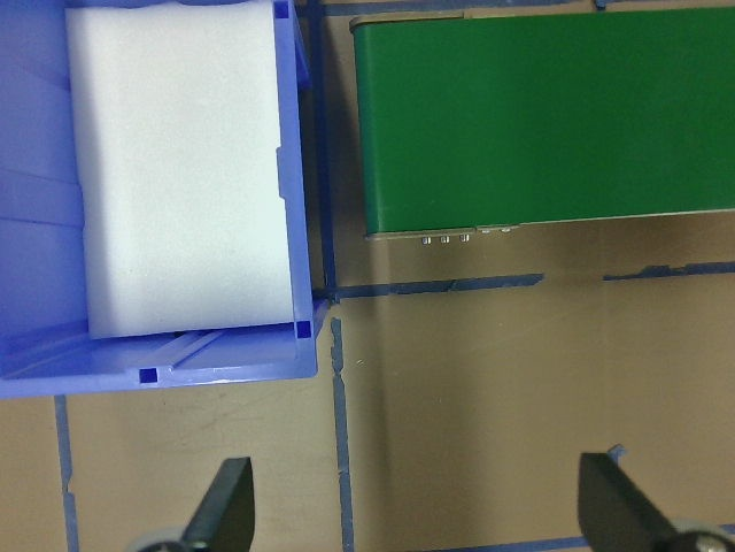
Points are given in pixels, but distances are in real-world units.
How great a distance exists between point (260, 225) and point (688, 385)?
1.296 feet

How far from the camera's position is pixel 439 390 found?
0.465 metres

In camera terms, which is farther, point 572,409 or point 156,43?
point 572,409

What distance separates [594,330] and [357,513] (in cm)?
26.3

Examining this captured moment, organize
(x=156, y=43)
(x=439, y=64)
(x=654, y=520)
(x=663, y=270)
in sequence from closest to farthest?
1. (x=654, y=520)
2. (x=439, y=64)
3. (x=156, y=43)
4. (x=663, y=270)

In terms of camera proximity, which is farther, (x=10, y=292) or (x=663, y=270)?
(x=663, y=270)

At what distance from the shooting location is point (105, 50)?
41.4cm

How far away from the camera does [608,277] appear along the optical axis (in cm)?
46.2

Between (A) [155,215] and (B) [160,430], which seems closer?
(A) [155,215]

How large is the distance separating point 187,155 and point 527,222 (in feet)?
0.874

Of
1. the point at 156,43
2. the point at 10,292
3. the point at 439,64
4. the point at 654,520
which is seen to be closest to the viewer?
the point at 654,520

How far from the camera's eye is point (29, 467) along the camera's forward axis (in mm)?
464

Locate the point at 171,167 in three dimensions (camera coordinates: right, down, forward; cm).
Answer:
(-15.8, -8.6, 41.9)

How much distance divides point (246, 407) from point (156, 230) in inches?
6.61

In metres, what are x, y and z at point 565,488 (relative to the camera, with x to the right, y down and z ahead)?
(0.171, 0.187, 0.471)

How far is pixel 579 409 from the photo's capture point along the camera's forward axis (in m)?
0.467

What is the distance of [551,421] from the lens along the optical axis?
1.534ft

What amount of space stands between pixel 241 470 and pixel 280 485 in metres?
0.367

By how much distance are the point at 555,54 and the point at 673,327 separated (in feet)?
0.842

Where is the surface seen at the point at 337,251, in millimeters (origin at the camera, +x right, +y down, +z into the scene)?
(-30, -22, 457)

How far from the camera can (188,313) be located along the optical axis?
16.63 inches

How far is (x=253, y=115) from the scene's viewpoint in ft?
1.374

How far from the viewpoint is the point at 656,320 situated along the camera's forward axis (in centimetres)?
46.4
